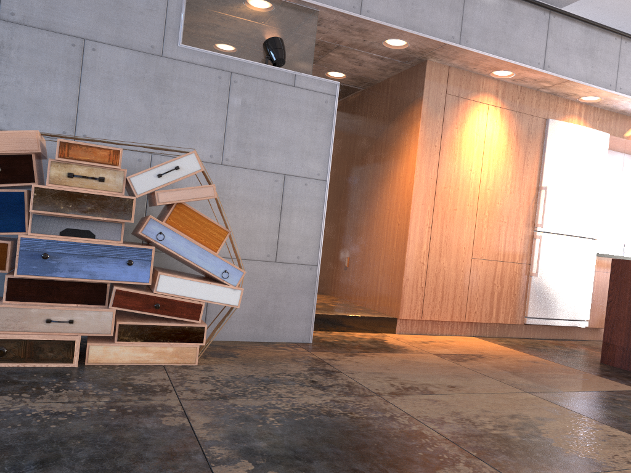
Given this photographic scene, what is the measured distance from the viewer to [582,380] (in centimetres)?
412

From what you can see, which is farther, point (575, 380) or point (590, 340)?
point (590, 340)

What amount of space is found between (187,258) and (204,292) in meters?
0.24

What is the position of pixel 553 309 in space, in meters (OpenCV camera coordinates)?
(2.40, 0.68, 6.10)

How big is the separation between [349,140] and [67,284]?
440cm

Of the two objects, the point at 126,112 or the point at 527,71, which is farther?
the point at 527,71

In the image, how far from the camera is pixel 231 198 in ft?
13.6

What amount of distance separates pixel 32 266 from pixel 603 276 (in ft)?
19.6

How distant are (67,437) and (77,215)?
4.52 ft

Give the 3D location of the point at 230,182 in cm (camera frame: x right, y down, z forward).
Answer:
(-82, -50, 413)

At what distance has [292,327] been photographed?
173 inches

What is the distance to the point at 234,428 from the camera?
2338 millimetres

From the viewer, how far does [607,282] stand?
6526 millimetres

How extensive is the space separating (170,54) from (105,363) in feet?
7.21

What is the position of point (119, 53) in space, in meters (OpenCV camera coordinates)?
(-1.52, -1.35, 3.77)

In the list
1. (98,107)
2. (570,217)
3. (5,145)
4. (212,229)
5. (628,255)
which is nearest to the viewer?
(5,145)

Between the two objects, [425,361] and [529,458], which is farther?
[425,361]

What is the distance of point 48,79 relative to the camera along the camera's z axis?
3606 millimetres

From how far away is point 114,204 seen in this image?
122 inches

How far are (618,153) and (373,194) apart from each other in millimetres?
3576

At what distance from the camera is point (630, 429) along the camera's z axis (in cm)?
295

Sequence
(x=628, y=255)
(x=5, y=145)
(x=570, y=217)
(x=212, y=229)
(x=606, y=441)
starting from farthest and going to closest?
1. (x=628, y=255)
2. (x=570, y=217)
3. (x=212, y=229)
4. (x=5, y=145)
5. (x=606, y=441)

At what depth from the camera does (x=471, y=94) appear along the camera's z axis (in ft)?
18.3
